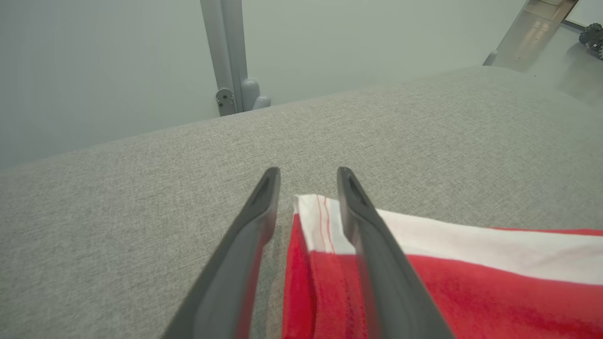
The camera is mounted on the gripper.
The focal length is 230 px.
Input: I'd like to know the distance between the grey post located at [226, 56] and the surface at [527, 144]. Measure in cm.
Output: ~47.5 centimeters
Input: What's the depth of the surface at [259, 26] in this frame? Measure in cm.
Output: ~44.0 centimeters
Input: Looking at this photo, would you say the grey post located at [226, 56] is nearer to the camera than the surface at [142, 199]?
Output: no
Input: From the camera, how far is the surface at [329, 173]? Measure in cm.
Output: ~17.9 centimeters
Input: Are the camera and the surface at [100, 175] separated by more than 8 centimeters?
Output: yes
